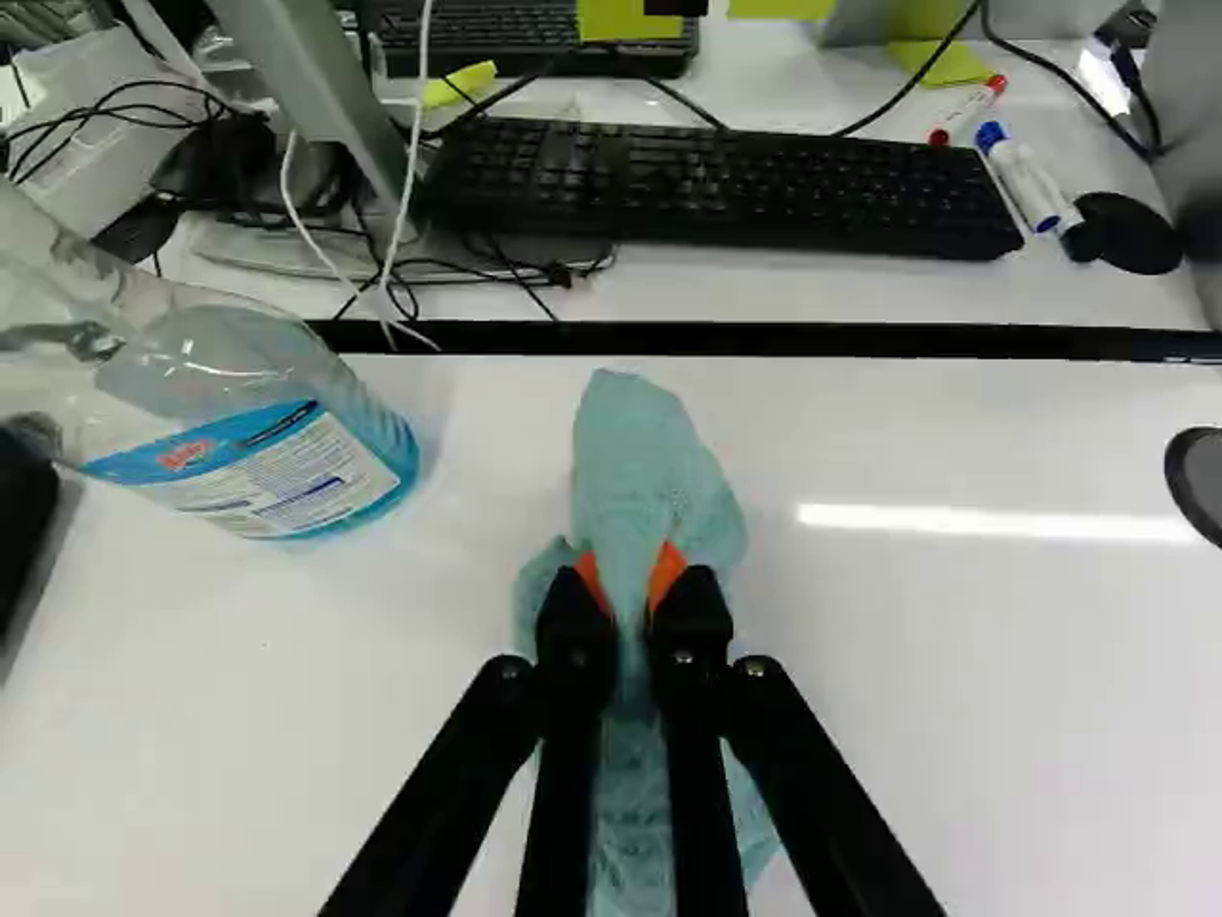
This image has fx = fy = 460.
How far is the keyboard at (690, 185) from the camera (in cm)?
34.4
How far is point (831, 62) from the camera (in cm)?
44.3
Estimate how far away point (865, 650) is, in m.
0.25
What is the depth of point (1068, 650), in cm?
24.2
